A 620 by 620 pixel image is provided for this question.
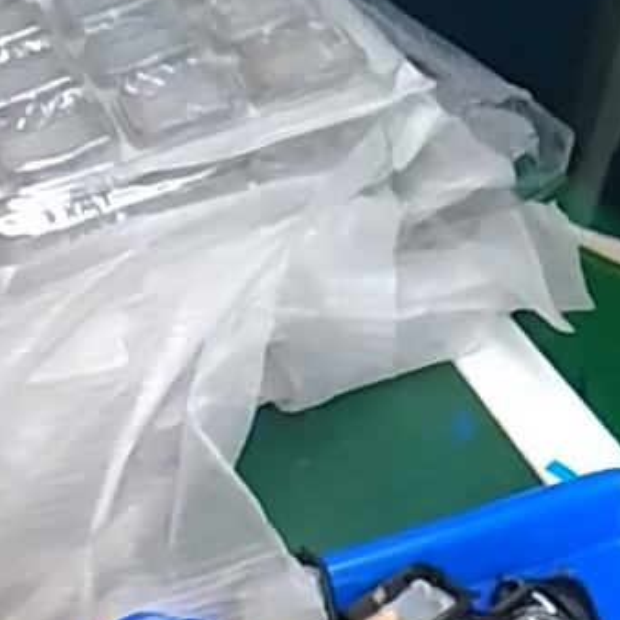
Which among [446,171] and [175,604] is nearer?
[175,604]

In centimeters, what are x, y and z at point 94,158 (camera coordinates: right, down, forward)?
(-8.5, -5.9, 41.2)

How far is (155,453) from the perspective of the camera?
40.2 cm

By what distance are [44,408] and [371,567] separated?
5.42 inches

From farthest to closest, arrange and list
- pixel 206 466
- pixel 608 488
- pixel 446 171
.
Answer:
pixel 446 171 > pixel 608 488 > pixel 206 466

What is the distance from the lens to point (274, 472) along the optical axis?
0.463 meters

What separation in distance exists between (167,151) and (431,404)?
0.170 meters

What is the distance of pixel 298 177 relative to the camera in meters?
0.435

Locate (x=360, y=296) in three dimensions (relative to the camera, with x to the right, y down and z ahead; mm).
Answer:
(18, -5, 391)

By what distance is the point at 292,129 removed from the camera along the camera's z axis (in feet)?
1.433

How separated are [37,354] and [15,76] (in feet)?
0.465

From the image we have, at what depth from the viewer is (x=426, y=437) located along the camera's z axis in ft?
1.583

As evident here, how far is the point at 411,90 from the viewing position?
45.9cm

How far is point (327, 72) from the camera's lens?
445mm

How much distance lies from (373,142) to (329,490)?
0.150 metres

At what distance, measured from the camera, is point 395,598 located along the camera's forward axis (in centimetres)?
39.7

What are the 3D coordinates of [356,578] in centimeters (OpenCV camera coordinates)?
(1.7, 10.1, 39.8)

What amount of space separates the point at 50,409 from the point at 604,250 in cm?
31.4

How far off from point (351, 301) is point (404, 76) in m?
0.116

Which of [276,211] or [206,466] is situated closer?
[206,466]

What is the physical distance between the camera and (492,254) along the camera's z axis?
487 millimetres

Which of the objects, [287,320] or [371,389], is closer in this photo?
[287,320]

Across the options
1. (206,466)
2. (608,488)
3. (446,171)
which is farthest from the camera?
(446,171)
